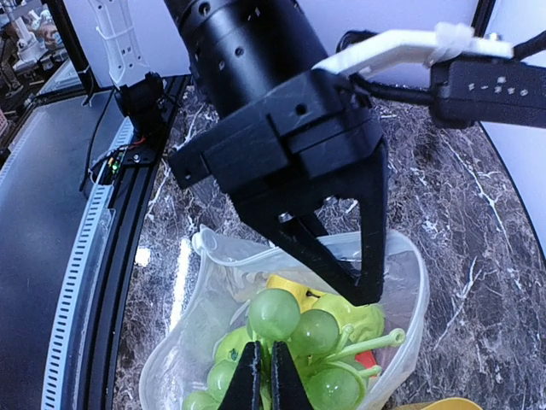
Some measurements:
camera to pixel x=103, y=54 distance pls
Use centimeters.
60.0
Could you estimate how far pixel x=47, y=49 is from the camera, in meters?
0.866
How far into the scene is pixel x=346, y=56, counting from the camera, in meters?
0.086
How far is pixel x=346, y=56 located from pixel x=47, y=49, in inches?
53.7
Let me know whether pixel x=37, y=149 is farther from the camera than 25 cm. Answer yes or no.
yes
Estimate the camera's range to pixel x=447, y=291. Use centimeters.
35.3
